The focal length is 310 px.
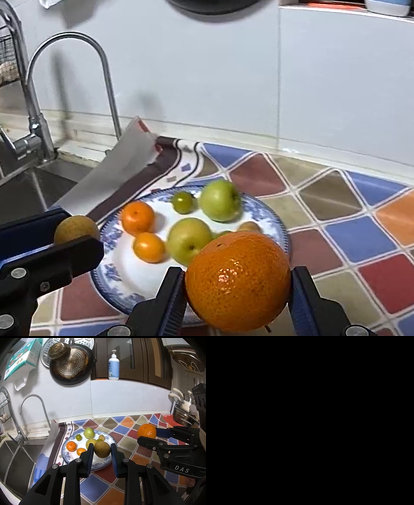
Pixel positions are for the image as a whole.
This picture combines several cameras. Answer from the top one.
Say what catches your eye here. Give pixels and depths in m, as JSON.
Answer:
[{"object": "orange", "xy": [238, 281], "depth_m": 0.099}]

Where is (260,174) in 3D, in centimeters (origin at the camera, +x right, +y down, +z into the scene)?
(7.5, 0.9, 43.5)

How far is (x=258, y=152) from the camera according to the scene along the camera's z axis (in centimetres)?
43.0

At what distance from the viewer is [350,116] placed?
0.364m

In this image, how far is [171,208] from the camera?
0.398 metres

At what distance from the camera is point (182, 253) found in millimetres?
294

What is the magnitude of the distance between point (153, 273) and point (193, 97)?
0.282 metres

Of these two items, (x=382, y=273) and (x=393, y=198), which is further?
(x=393, y=198)

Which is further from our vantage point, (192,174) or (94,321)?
(192,174)

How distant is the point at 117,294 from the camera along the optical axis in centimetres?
27.2

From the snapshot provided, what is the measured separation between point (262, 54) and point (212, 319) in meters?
0.361

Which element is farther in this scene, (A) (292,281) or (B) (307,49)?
(B) (307,49)

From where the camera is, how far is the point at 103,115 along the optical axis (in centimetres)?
61.4

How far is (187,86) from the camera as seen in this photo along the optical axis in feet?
1.564

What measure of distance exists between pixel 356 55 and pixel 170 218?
305 millimetres

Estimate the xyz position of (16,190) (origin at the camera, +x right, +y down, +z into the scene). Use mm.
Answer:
(-389, 38, 545)

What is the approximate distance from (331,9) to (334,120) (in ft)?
0.476

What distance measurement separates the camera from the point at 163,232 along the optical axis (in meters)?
0.364
